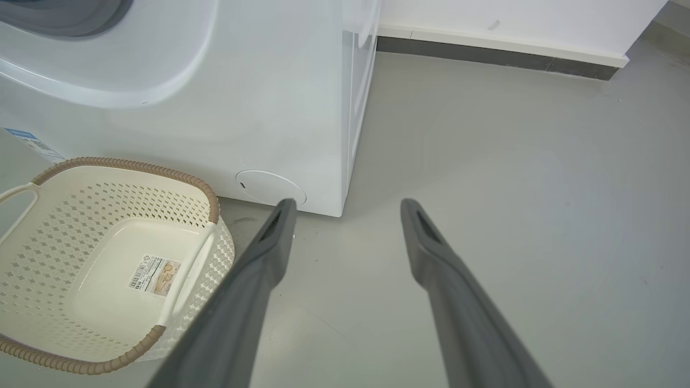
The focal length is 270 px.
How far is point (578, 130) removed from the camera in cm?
61.8

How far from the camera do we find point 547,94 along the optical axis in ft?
2.26

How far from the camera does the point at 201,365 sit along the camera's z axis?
54mm

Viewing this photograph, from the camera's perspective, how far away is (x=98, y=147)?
16.19 inches

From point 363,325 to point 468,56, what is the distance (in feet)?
2.52

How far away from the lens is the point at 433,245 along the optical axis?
85 millimetres

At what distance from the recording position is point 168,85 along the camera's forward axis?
11.30 inches

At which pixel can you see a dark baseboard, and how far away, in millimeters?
(496, 57), 740 millimeters

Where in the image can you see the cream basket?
(33,237)

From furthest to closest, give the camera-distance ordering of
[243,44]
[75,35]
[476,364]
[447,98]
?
1. [447,98]
2. [75,35]
3. [243,44]
4. [476,364]

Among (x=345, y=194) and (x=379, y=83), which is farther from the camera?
(x=379, y=83)

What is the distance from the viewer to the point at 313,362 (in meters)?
0.38

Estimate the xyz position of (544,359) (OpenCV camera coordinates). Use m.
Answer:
(0.297, 0.250, 0.373)

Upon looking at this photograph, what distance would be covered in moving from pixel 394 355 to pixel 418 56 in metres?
0.77

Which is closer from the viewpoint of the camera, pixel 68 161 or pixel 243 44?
pixel 243 44

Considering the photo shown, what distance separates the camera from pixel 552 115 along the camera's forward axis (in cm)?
64.7

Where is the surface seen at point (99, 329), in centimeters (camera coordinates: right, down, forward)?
(-36.9, 21.2, 38.2)

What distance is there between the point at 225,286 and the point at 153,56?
0.31m

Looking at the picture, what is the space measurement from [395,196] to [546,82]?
589 millimetres
